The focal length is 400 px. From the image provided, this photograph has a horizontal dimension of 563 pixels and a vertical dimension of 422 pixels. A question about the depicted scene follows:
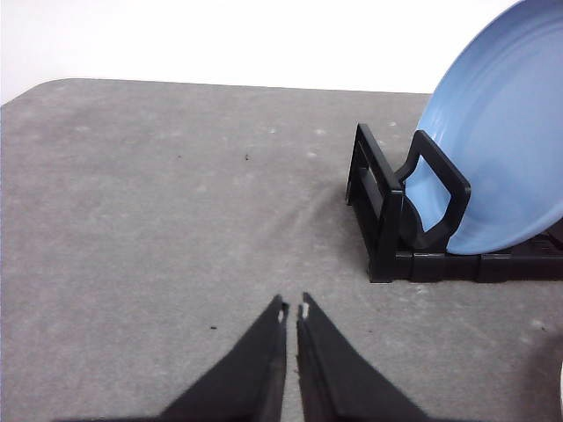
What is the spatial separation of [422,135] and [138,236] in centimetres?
25.5

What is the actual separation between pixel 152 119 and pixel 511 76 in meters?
0.435

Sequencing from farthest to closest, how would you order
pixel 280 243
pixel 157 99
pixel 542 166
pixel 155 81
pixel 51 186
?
pixel 155 81
pixel 157 99
pixel 51 186
pixel 280 243
pixel 542 166

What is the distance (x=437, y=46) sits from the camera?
67.5cm

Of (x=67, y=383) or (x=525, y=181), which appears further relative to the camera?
(x=525, y=181)

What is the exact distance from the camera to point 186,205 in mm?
375

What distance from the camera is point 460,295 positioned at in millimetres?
293

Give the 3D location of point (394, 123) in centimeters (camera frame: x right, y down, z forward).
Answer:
(14.9, -12.8, 58.7)

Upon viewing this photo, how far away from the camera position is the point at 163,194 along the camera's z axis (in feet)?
1.280

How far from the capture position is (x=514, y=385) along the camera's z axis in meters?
0.233

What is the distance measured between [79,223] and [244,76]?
0.438 meters

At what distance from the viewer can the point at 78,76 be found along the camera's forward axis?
689mm

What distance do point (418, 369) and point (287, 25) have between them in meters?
0.578

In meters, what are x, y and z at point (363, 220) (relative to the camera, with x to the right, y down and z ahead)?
(0.062, 0.009, 0.348)

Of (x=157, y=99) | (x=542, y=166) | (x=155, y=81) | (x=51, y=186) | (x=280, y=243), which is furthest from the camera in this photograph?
(x=155, y=81)

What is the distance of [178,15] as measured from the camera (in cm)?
64.0

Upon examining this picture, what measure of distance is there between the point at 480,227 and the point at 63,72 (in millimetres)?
699

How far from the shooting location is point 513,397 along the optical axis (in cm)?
22.6

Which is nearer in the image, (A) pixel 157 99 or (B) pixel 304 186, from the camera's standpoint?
(B) pixel 304 186

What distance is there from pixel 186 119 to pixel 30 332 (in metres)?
0.373

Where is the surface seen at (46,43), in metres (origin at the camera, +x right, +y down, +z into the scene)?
(-0.405, -0.274, 0.657)

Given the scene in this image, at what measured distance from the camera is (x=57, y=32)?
648 millimetres

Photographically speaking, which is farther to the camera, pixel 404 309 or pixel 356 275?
pixel 356 275
